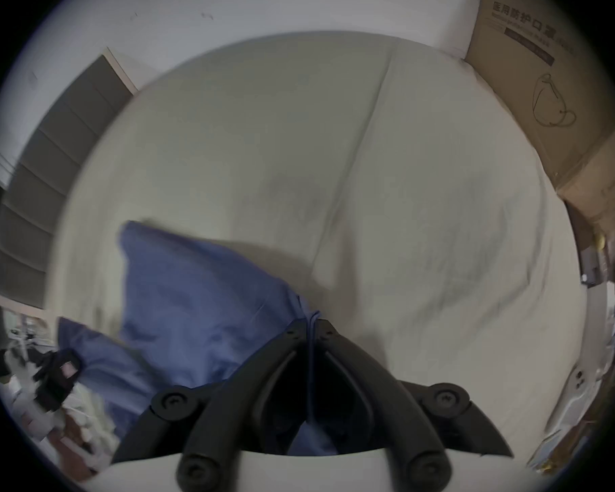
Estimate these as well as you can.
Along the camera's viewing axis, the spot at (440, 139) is 17 centimeters out.
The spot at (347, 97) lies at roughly 20 centimeters from the camera.
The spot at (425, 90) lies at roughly 20 centimeters from the camera.
